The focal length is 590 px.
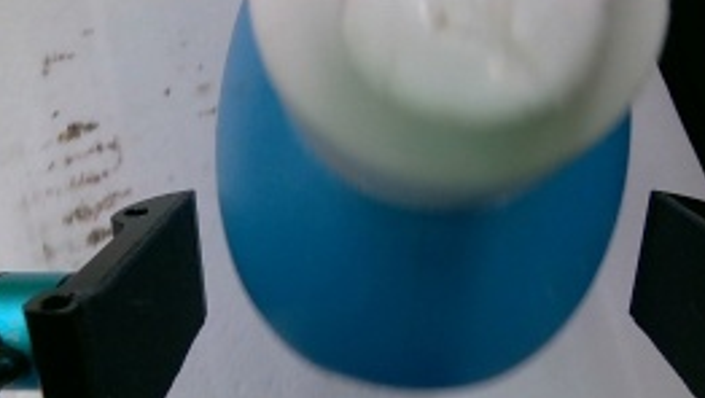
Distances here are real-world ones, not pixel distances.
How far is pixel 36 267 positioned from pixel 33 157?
0.045 m

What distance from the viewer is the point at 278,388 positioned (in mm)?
220

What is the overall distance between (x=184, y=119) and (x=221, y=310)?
3.14 inches

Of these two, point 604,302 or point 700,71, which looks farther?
point 700,71

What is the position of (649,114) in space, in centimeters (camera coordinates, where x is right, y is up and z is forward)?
(12.4, 3.5, 23.9)

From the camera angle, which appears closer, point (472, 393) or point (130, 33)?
point (472, 393)

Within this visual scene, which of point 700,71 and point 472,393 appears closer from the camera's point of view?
point 472,393

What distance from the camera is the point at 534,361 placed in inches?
8.64

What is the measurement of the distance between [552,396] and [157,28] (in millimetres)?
219

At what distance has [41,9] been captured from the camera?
0.255 metres

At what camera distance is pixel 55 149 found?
0.242m

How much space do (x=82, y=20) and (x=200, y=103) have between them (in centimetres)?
6.5

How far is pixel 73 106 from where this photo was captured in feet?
0.806

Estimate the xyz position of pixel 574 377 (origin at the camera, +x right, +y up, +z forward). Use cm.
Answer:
(8.5, -6.8, 21.8)

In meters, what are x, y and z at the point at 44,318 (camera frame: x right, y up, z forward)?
(-0.035, -0.014, 0.068)

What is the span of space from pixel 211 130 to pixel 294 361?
0.325 ft

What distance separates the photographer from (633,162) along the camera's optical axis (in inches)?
9.27

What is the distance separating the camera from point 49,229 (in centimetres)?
23.5

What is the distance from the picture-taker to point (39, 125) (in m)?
0.244

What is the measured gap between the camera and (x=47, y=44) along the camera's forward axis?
252 mm

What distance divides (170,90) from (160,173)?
36 mm
